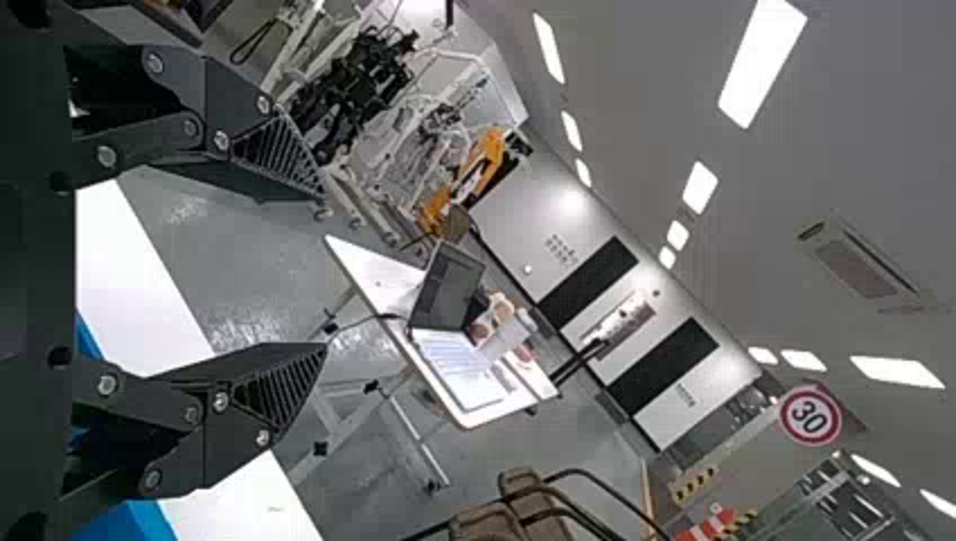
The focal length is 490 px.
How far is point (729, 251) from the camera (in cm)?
589.1
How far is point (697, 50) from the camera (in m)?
3.368
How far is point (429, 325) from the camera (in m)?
1.272
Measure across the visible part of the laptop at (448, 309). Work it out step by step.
True size ≈ 39.2 cm
Endpoints: (437, 247), (467, 412)
Size in pixels = √((467 − 437)² + (412 − 247)²) = 168 px
